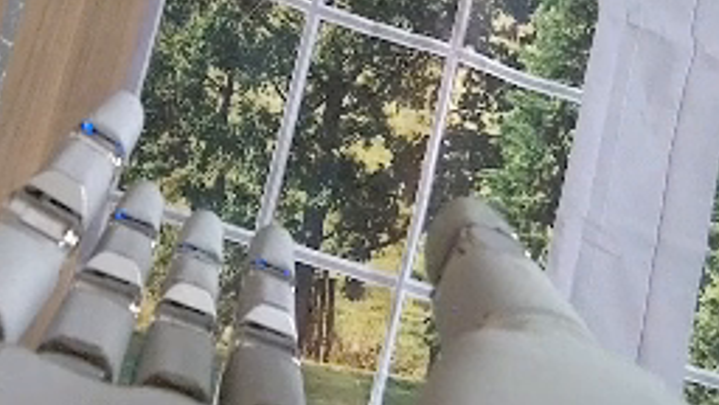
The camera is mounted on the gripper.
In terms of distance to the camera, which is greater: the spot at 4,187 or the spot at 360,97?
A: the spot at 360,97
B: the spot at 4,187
A: the spot at 360,97

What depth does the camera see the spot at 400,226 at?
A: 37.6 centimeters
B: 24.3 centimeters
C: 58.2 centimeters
C: 58.2 centimeters

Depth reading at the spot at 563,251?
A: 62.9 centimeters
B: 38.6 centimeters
A: 62.9 centimeters

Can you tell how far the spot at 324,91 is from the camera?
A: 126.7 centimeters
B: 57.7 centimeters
B: 57.7 centimeters

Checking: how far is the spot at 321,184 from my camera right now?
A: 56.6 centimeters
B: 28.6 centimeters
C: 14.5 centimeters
A: 56.6 centimeters

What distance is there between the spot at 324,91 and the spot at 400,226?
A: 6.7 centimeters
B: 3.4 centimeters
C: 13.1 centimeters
C: 13.1 centimeters

